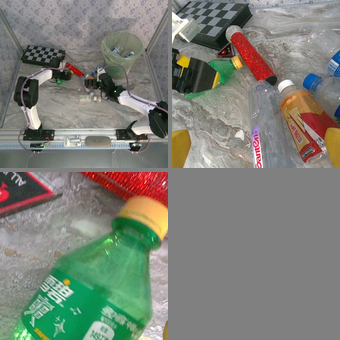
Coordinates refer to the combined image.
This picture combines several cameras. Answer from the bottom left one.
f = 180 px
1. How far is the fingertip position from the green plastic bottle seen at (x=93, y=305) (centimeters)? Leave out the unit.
2.5
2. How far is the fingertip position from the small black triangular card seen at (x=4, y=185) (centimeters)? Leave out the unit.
10.7
